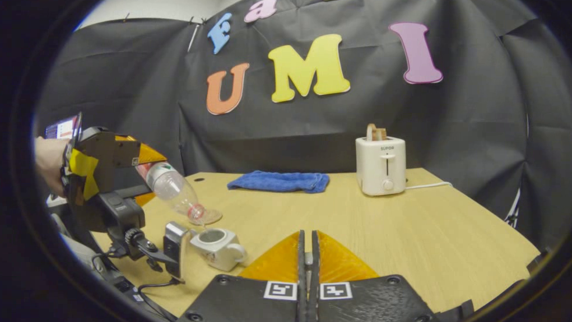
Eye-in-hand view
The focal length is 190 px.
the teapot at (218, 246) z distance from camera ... 21.5cm
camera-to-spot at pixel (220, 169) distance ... 102.7cm
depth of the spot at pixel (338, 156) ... 71.6cm
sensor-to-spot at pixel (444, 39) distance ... 34.5cm
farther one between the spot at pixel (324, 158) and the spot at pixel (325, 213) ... the spot at pixel (324, 158)
